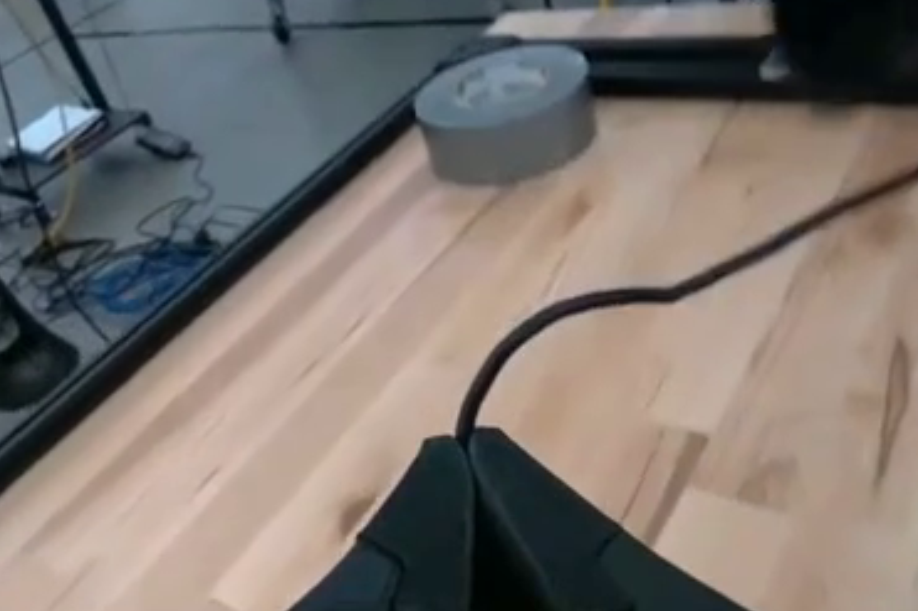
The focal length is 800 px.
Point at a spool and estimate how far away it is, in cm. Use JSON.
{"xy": [506, 107], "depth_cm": 58.8}
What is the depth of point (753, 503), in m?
0.342
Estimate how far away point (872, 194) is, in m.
0.472
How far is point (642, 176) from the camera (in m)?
0.555
